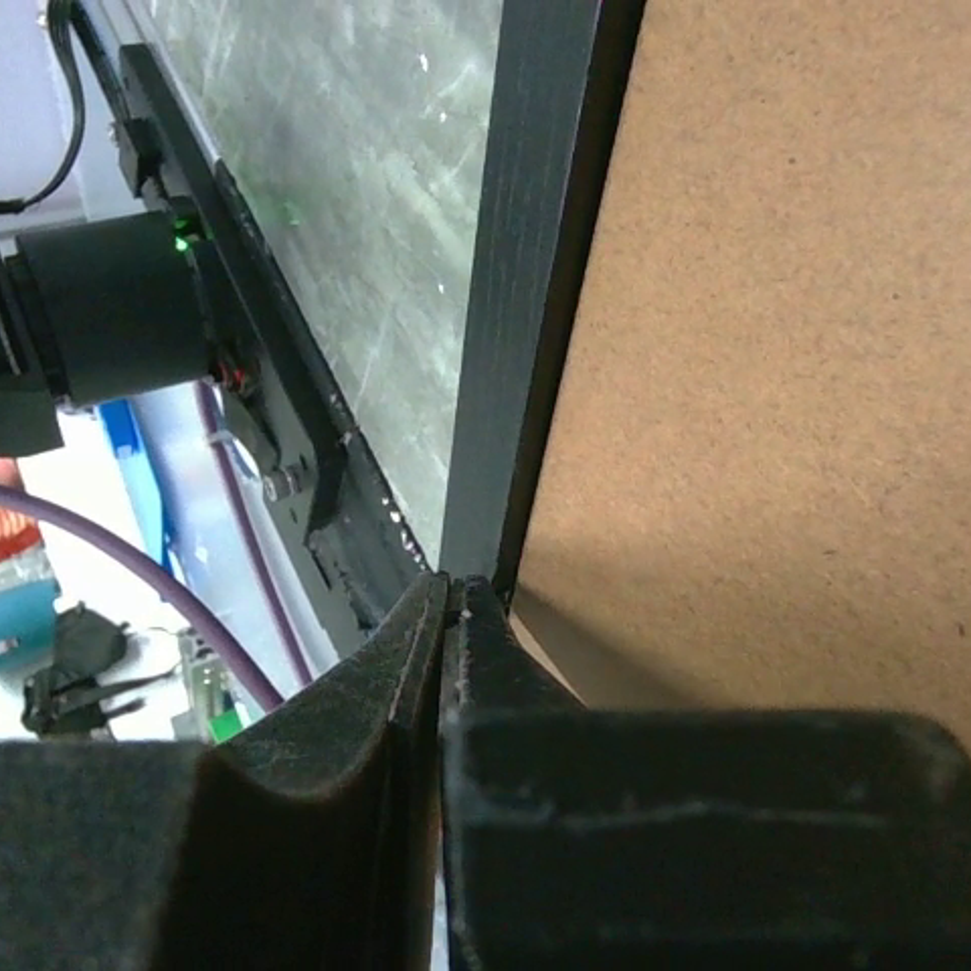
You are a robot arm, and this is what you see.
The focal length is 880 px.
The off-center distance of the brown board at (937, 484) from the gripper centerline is 4.9 centimetres right.
